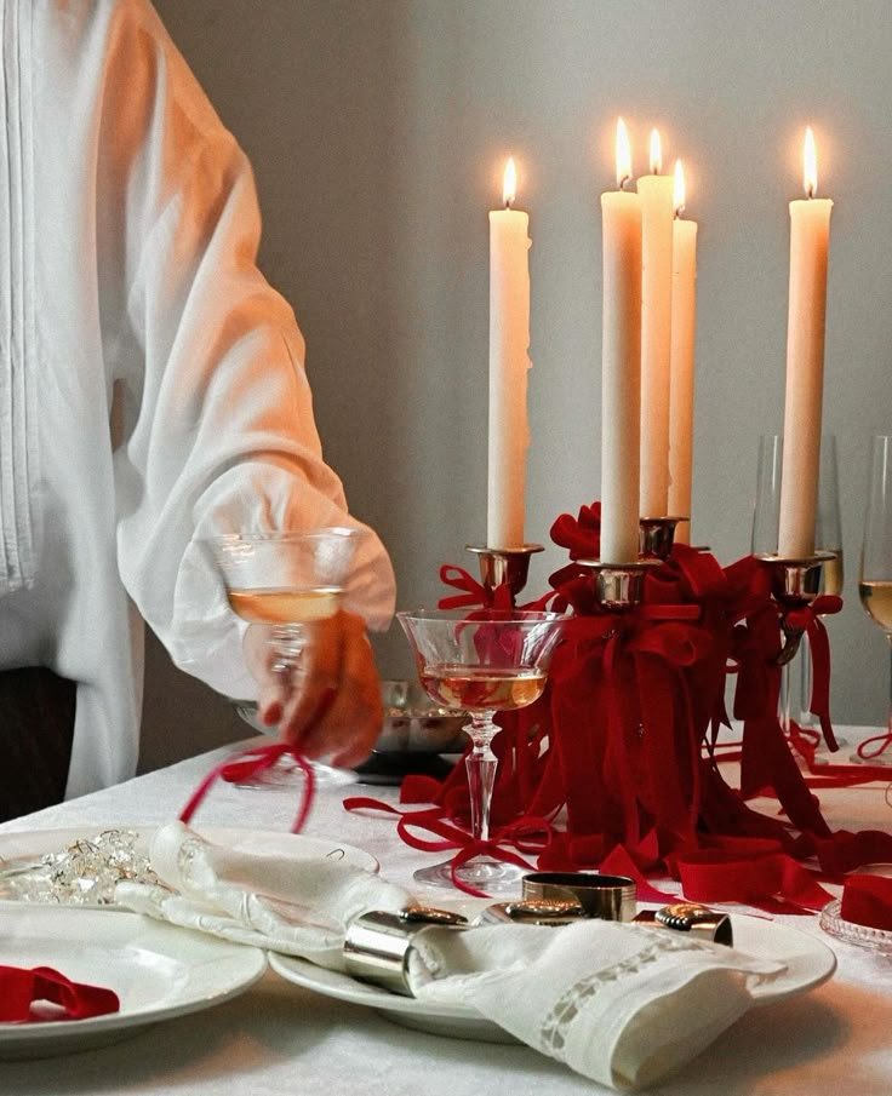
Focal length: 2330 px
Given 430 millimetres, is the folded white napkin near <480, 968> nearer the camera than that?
no
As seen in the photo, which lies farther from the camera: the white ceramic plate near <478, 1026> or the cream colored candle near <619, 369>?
The cream colored candle is the farther one.
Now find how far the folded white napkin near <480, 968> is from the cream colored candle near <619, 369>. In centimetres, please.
It's about 44.8 centimetres.
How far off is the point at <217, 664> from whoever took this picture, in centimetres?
It's about 178.8 centimetres away.
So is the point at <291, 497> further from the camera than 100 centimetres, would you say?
yes
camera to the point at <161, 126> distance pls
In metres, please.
The point at <161, 126> sits about 1.987 metres away.
